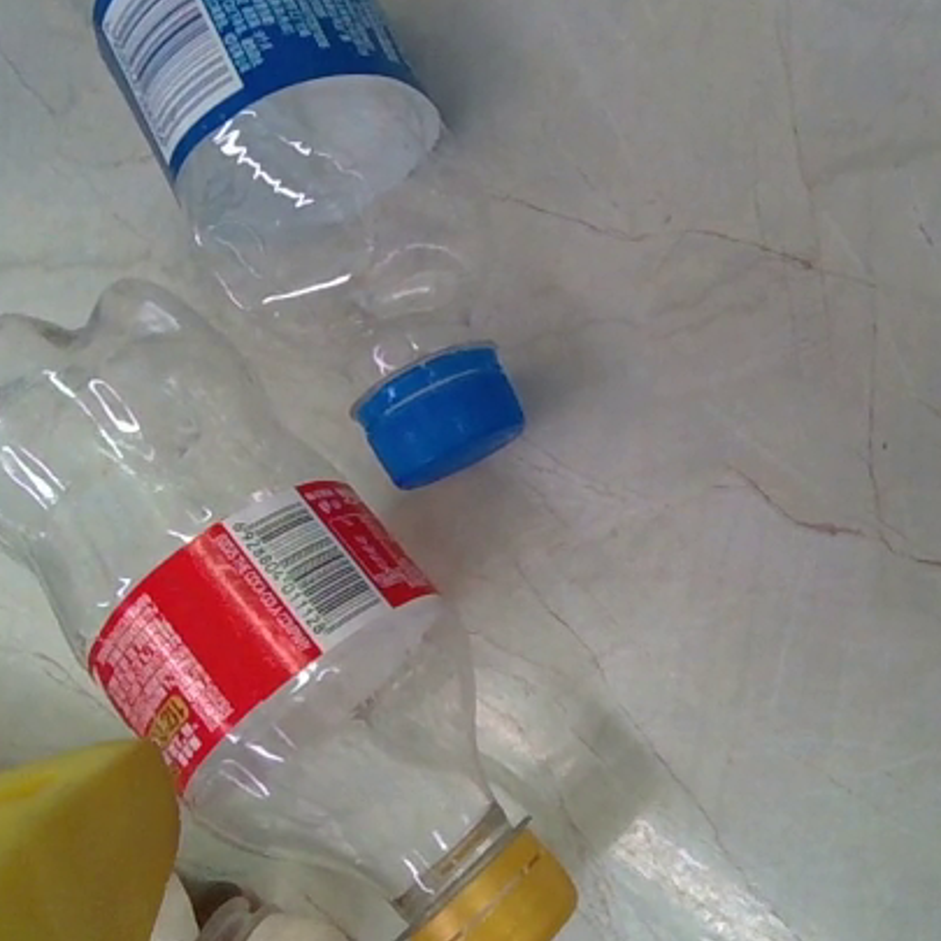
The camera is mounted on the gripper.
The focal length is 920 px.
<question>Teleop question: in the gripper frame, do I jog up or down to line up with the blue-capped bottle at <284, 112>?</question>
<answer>up</answer>
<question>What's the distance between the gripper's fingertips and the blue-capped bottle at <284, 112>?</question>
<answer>0.132 m</answer>
